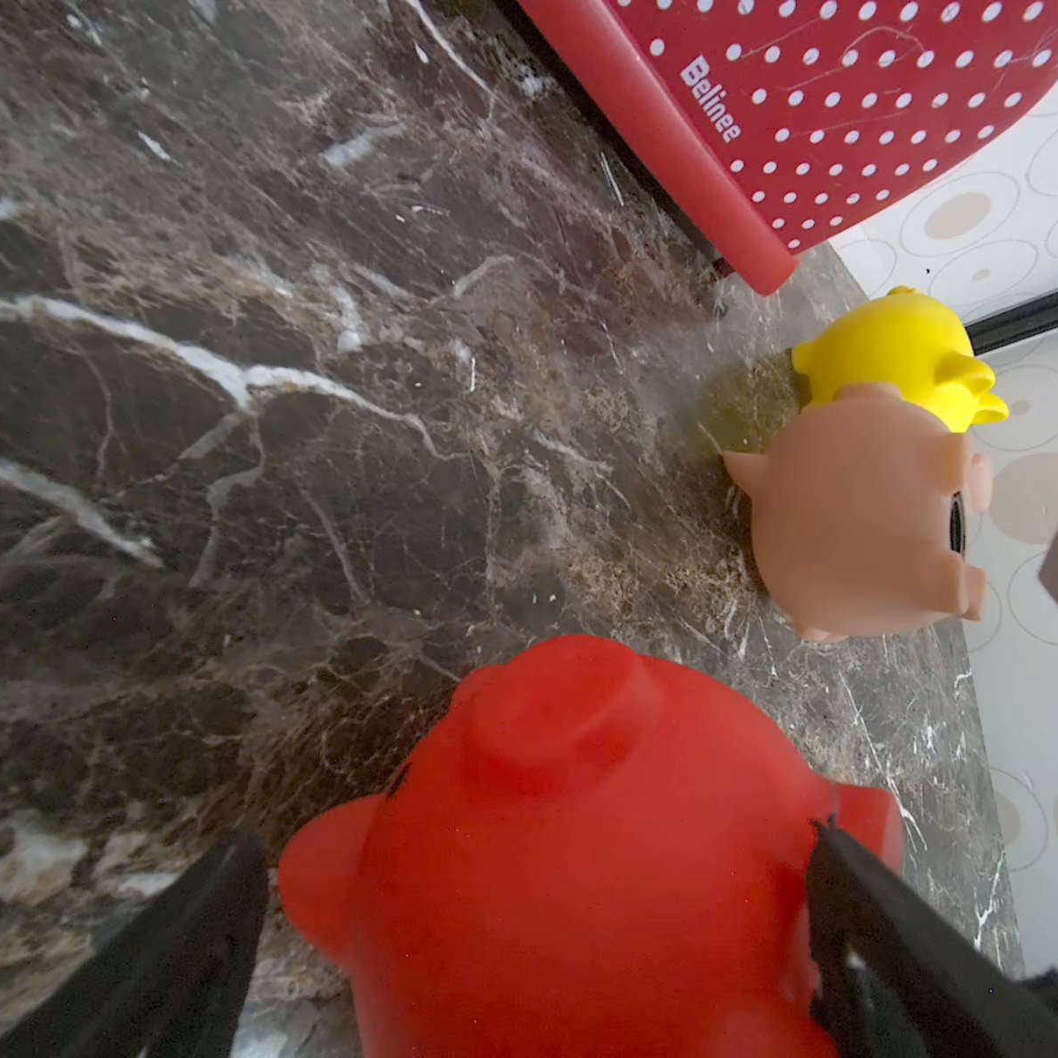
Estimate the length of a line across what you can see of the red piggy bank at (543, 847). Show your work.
Physical span ≈ 11.7 cm
Endpoints: (287, 847), (901, 847)
Span in the image = 901 − 287 = 614 px
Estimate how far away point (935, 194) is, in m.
0.604
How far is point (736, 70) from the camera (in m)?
0.270
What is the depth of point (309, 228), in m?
0.175
